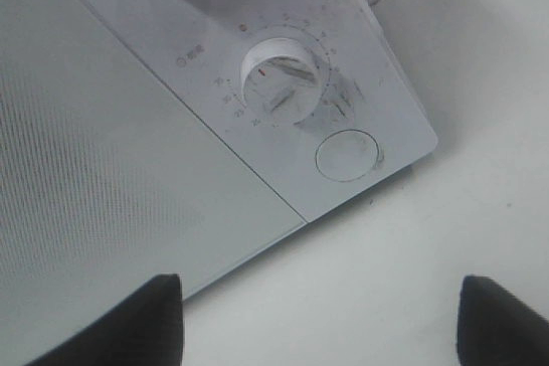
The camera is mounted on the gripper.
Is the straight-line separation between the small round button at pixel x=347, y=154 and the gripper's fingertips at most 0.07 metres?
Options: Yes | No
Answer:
No
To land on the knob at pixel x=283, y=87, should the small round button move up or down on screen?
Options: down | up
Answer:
up
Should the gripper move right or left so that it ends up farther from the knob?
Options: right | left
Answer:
right
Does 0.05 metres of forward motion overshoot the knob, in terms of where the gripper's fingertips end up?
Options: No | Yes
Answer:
No
